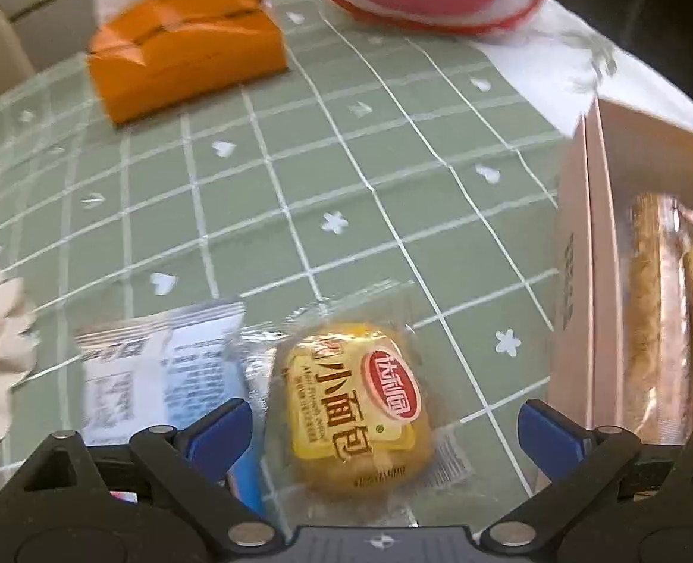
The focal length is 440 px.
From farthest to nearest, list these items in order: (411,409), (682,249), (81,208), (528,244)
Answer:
(81,208) > (528,244) > (682,249) > (411,409)

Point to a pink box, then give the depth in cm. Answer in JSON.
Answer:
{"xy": [584, 284], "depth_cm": 16.7}

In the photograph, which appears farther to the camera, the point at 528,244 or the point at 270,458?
the point at 528,244

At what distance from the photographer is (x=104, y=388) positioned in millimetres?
177

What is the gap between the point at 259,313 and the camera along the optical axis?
8.61 inches

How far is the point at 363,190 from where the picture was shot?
0.845 feet

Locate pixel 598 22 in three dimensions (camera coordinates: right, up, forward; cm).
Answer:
(121.9, 131.6, 168.0)

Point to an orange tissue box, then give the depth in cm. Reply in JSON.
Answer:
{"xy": [186, 45], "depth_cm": 28.8}

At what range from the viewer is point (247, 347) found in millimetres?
209

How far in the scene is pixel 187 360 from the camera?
0.590 ft

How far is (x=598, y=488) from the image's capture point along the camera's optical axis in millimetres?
60

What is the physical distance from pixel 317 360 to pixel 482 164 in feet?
0.572

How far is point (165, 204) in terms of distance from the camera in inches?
10.45

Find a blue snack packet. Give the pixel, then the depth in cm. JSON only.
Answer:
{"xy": [162, 372], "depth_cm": 17.8}

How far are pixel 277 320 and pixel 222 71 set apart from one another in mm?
219

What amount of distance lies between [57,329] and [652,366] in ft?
1.018

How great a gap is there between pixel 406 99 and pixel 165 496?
0.994ft

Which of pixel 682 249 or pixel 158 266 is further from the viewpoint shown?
pixel 158 266

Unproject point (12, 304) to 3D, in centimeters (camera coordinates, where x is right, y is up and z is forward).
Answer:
(-21.1, -1.2, 22.0)

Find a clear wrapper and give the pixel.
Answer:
(352, 407)

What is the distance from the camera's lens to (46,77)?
35.3 cm
